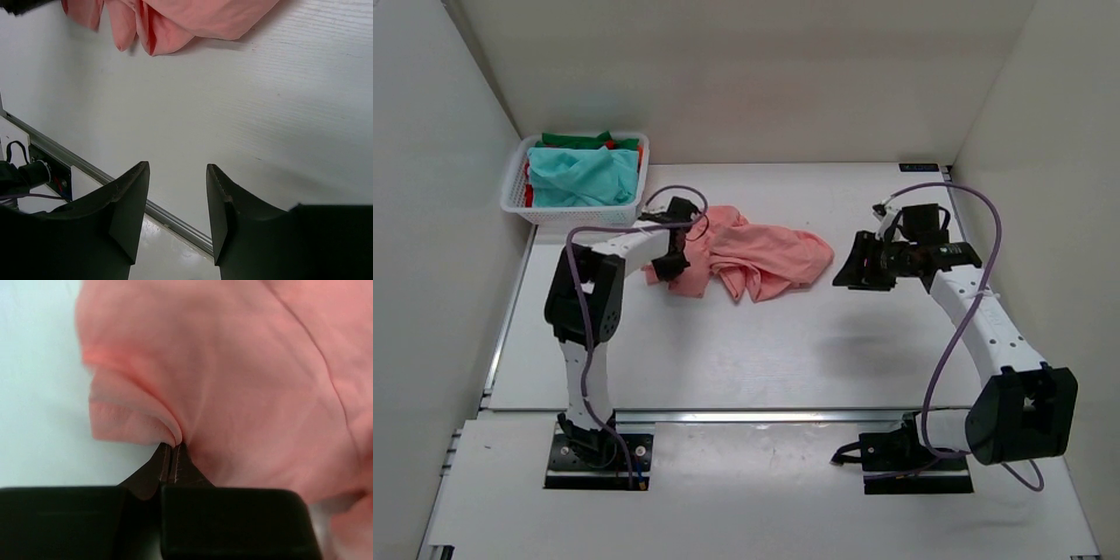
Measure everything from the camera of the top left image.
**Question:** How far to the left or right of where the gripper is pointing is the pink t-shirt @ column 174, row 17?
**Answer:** Left: 0.8 cm

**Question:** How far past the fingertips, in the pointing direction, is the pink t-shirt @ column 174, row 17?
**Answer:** 19.3 cm

